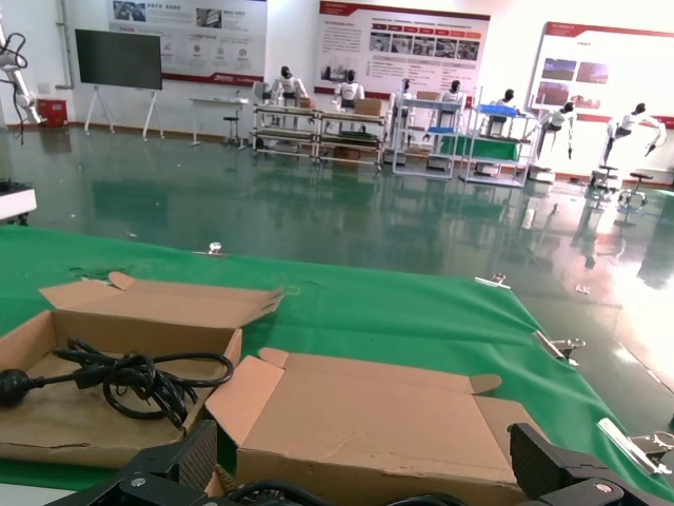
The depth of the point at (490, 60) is 579 cm.
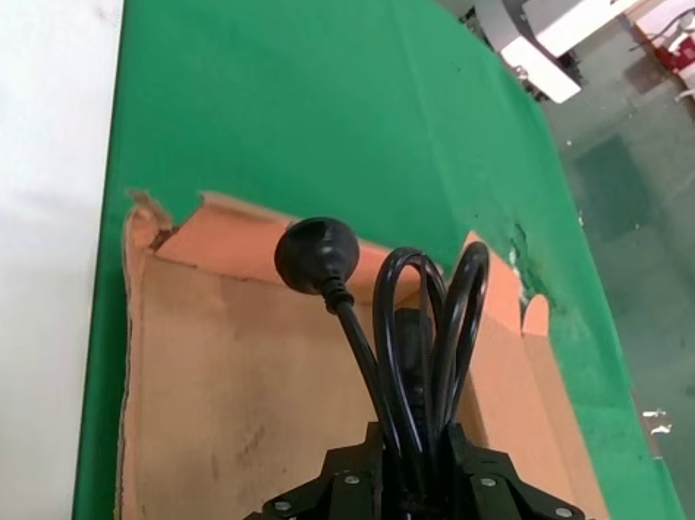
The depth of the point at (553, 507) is 11 cm.
